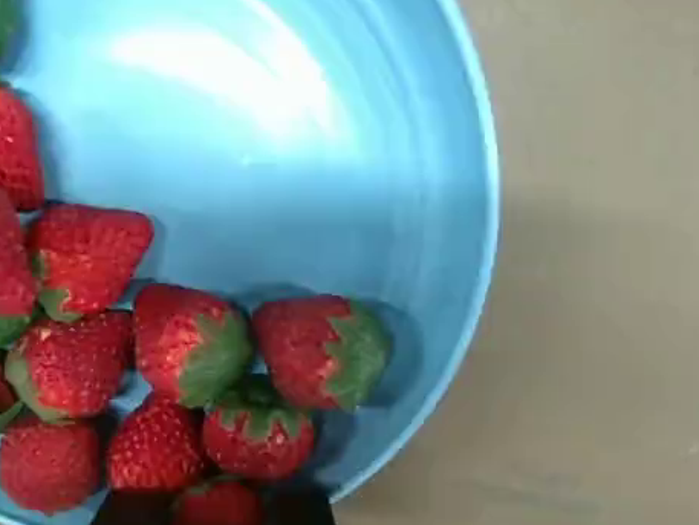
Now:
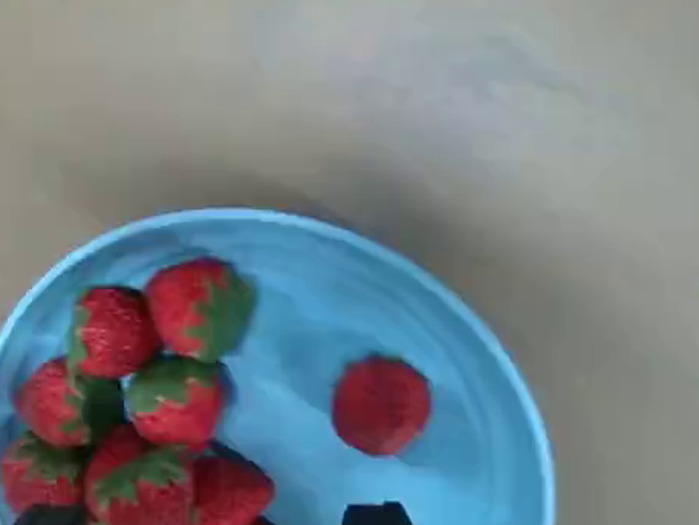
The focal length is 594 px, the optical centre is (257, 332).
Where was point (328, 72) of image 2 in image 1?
out of view
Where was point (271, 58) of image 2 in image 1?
out of view
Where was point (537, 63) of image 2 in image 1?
out of view
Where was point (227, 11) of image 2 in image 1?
out of view
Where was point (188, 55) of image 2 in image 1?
out of view
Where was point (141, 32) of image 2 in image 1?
out of view
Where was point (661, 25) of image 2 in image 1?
out of view
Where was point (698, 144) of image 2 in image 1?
out of view
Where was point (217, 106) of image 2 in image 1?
out of view
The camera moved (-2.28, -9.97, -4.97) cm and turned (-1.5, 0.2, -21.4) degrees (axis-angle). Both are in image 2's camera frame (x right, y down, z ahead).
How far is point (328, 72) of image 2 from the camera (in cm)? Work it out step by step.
Match in image 1: out of view, so can't triangulate
Estimated depth ≈ 17.9 cm
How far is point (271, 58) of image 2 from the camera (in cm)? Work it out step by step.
Match in image 1: out of view, so can't triangulate
Estimated depth ≈ 18.0 cm
